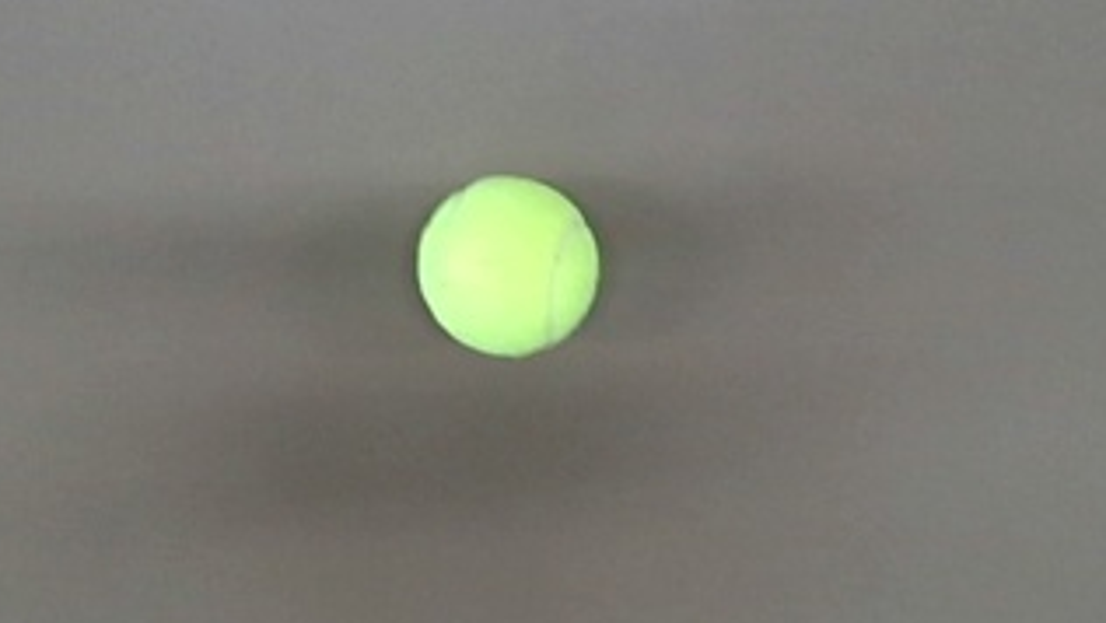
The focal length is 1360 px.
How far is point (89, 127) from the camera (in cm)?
52.0
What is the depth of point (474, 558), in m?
0.560
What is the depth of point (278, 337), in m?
0.539
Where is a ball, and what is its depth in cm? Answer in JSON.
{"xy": [509, 264], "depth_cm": 48.0}
